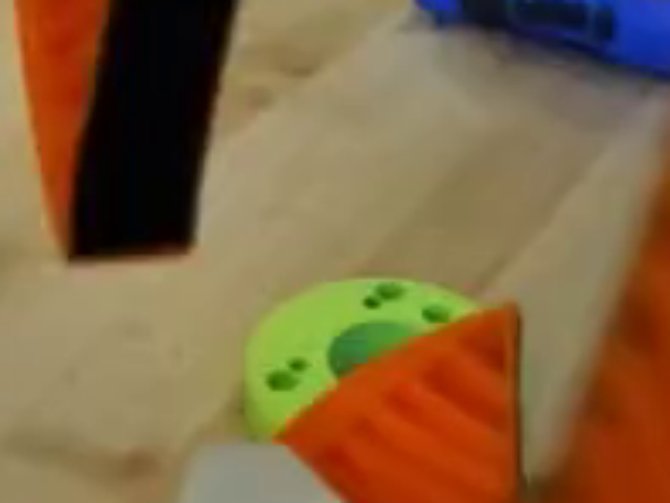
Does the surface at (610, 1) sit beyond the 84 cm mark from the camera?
No.
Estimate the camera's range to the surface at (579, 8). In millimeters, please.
Approximately 592 mm.
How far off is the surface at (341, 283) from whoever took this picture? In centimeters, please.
Approximately 42.7 cm.
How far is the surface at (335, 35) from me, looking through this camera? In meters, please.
Approximately 0.618 m.
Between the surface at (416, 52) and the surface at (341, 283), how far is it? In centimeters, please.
Approximately 21.7 cm.
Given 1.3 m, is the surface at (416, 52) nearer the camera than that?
Yes.
